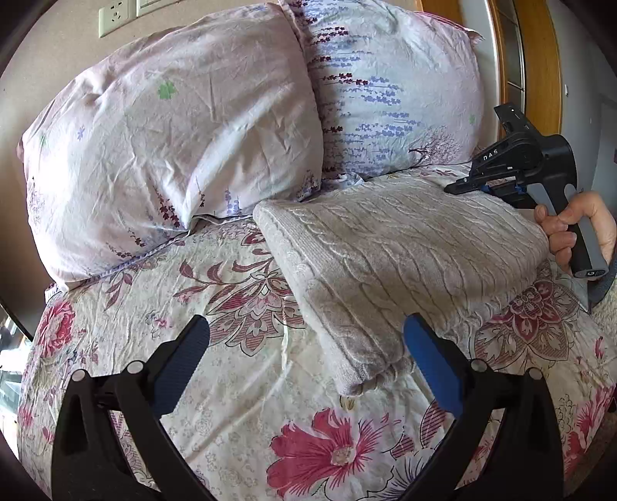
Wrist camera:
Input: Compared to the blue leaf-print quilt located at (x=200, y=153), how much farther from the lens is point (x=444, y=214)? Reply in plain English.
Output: I don't see a blue leaf-print quilt.
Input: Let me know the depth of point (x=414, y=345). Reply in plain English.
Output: It's about 94mm away.
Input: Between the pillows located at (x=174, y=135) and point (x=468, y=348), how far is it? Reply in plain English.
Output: Around 359mm, point to point.
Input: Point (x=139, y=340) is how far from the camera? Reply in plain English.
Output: Depth: 181mm.
